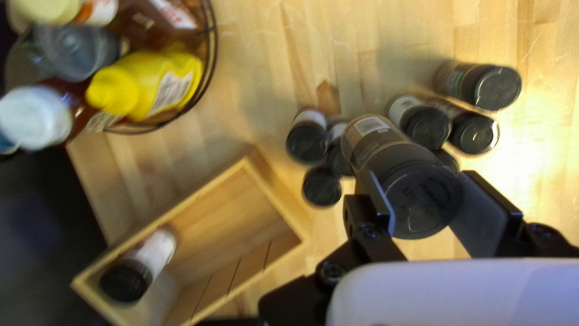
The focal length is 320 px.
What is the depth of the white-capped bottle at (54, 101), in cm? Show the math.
Real size ≈ 5.5 cm
Endpoints: (48, 79), (66, 140)
Size in the image = √((66 - 48)² + (140 - 79)²) = 64 px
Depth = focal length × real size / size in the image = 320 × 5.5 / 64 = 27.5 cm
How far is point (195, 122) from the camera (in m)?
0.44
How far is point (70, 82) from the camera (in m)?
0.30
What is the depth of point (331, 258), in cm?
10.8
